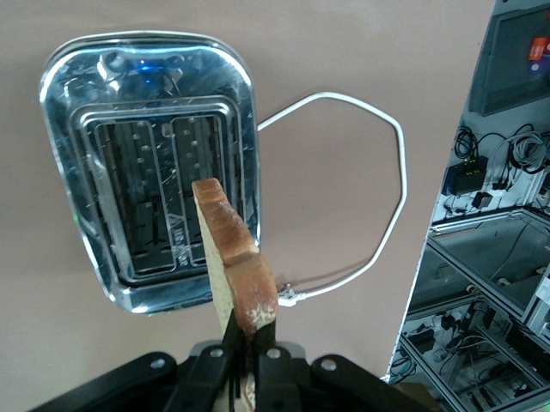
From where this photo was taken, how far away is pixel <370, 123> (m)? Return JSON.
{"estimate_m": 0.517}
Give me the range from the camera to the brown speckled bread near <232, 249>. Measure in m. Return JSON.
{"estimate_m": 0.151}
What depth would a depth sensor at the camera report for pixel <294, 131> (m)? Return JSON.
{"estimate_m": 0.482}
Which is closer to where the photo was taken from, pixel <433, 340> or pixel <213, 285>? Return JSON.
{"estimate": "pixel <213, 285>"}
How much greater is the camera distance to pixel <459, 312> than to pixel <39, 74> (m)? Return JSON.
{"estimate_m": 1.786}
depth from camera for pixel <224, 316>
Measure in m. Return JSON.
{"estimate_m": 0.172}
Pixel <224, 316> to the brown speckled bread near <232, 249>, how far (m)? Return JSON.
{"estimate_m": 0.044}
